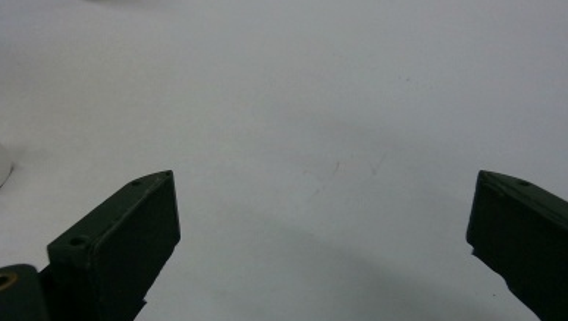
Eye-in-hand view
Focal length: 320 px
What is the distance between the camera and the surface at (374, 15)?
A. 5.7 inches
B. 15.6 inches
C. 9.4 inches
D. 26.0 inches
C. 9.4 inches
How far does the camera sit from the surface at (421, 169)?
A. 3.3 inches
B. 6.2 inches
B. 6.2 inches
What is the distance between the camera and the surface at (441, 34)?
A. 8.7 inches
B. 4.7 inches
A. 8.7 inches
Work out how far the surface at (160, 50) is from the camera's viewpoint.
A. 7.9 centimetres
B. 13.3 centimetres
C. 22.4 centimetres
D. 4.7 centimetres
C. 22.4 centimetres
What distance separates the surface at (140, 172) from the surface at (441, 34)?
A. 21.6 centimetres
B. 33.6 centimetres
A. 21.6 centimetres
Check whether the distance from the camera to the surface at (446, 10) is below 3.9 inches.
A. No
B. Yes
A. No
